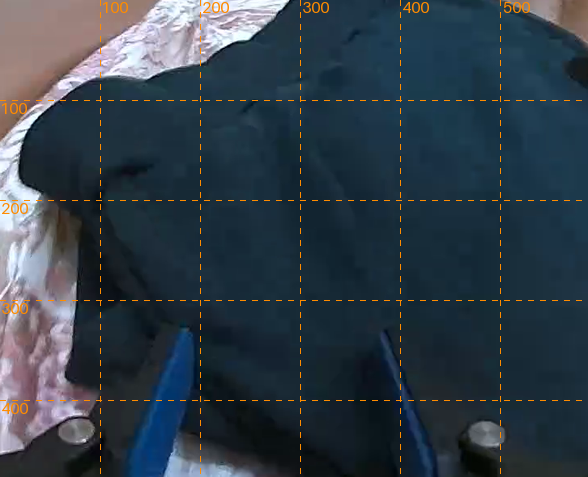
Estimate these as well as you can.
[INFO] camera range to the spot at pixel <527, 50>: 230 mm
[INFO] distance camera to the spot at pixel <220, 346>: 119 mm
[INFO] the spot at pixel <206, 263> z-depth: 128 mm
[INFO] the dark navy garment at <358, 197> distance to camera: 148 mm
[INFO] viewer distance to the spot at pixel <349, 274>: 135 mm
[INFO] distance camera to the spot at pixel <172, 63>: 259 mm
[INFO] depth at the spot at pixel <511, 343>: 129 mm
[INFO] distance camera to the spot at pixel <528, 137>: 181 mm
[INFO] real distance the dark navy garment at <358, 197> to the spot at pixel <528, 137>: 85 mm
